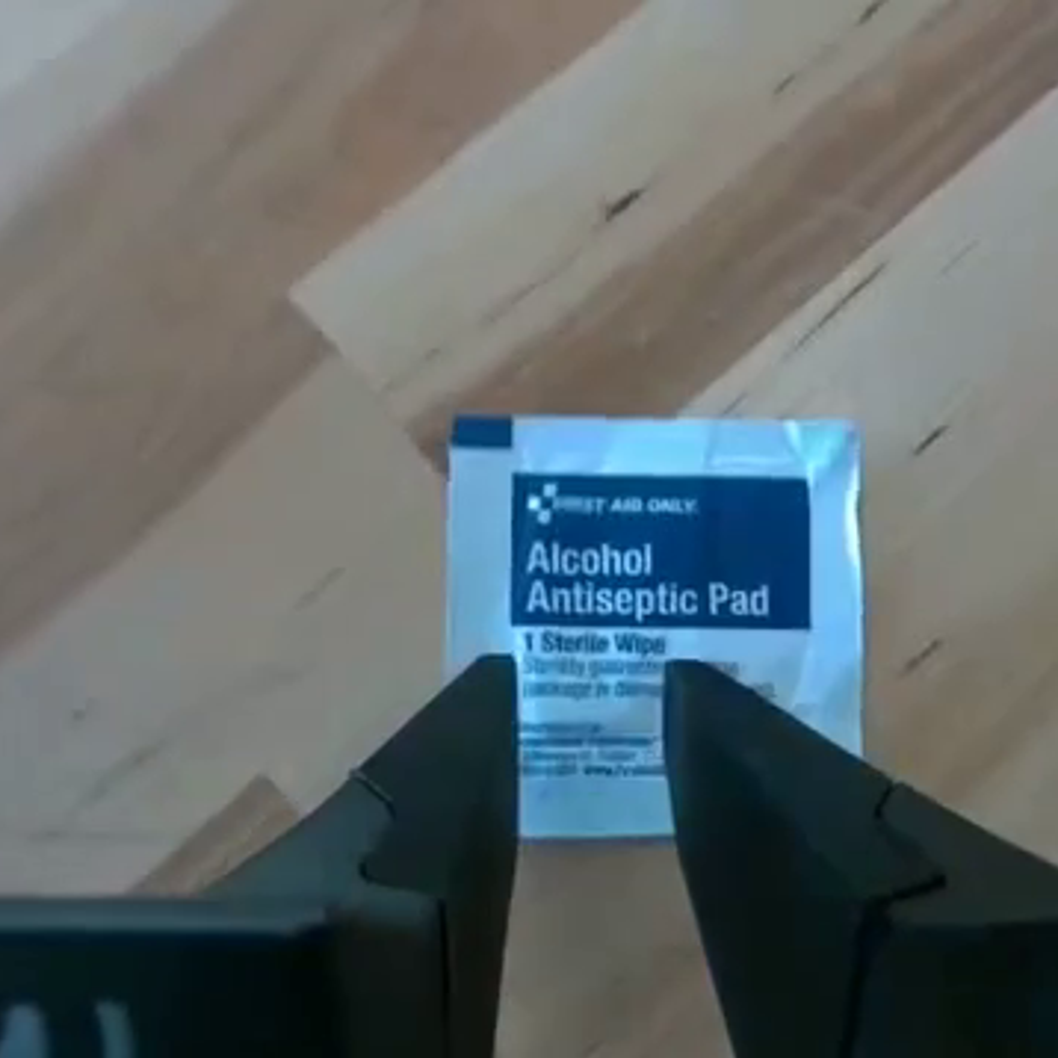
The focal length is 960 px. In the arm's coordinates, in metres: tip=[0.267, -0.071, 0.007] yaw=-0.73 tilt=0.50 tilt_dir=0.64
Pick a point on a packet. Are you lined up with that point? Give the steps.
Packet: at (651, 536)
Going straight down, the gripper lands at: (595, 706)
Gap right in the image ≈ 0.007 m
Gap up in the image ≈ 0.021 m
Image right, in the arm's axes = (cos(yaw), sin(yaw)) = (cos(-0.73), sin(-0.73)) = (0.745, -0.667)
Image up, in the arm's axes = (-sin(yaw), cos(yaw)) = (0.667, 0.745)
Move = gap right * image right + gap up * image up = 0.007 * (0.745, -0.667) + 0.021 * (0.667, 0.745) = (0.019, 0.011) m
New position = tip + move = (0.267, -0.071) + (0.019, 0.011) = (0.286, -0.060) m
Distance to move = sqrt(0.019^2 + 0.011^2) = 0.022 m
Lined up (within 0.02 m)? 0.022 >= 0.02, so no
